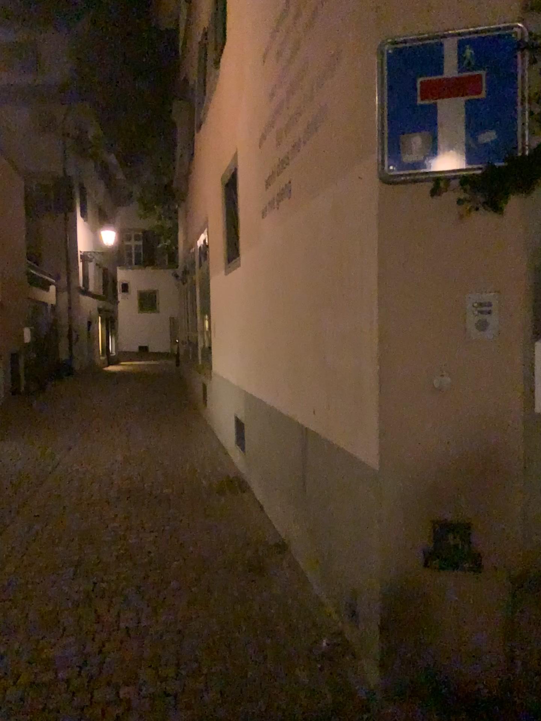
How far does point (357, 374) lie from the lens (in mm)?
2982

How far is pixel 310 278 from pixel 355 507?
126 cm

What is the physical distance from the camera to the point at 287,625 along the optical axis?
3031 mm

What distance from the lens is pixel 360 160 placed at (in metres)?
2.88

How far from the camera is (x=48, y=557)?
4.12 meters

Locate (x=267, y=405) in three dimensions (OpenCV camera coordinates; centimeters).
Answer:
(-1, 40, 449)

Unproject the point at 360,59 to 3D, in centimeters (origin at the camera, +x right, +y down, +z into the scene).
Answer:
(43, -137, 281)

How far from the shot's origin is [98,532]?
4594mm

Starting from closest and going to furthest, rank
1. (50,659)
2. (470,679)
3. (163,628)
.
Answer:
(470,679)
(50,659)
(163,628)

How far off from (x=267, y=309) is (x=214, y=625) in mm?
2177

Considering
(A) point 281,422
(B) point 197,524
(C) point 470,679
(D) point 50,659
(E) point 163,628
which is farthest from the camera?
(B) point 197,524

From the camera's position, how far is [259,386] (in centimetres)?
475

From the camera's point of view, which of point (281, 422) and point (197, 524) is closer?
point (281, 422)

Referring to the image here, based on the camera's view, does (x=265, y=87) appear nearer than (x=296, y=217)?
No

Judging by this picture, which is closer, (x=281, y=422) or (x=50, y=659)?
(x=50, y=659)

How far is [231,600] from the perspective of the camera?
3.36 meters

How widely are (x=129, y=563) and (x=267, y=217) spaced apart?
256 centimetres

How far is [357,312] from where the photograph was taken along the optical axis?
9.69 feet

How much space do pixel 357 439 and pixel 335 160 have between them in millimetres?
1411

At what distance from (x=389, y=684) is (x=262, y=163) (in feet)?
11.1

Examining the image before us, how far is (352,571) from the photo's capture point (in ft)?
10.3

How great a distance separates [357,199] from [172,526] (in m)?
2.90

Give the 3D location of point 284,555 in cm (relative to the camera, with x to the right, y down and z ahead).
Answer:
(10, 133, 395)
